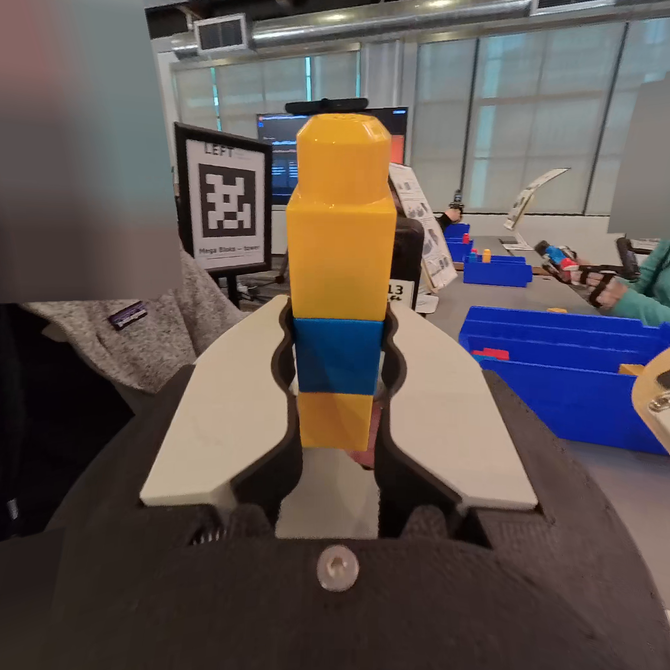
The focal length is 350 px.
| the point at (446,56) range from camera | 4.121 m |
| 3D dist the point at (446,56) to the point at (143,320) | 5.256 m |
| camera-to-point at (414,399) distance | 0.085 m |
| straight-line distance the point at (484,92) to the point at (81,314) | 5.251 m |
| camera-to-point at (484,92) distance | 4.154 m |
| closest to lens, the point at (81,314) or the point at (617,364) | The point at (81,314) |
